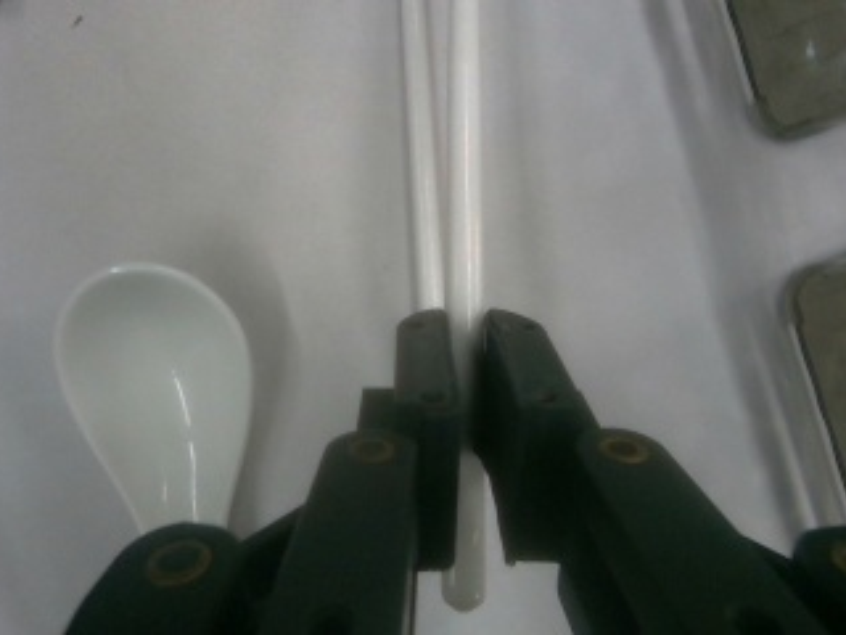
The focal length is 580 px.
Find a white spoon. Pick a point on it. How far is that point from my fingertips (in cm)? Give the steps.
Where the fingertips would meet: pixel (459, 351), depth ≈ 11.2 cm
White spoon: pixel (149, 345), depth ≈ 13.0 cm
Ahead = object depth - fingertip depth = 13.0 - 11.2 = 1.8 cm
Right of the fingertips ≈ -6.9 cm
Down from the fingertips ≈ 0.0 cm
Distance = √(ahead² + right² + down²) = √(1.8² + (-6.9)² + 0.0²) = 7.1 cm
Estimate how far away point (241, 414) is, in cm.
13.5
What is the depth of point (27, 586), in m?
0.144
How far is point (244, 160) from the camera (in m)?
0.146
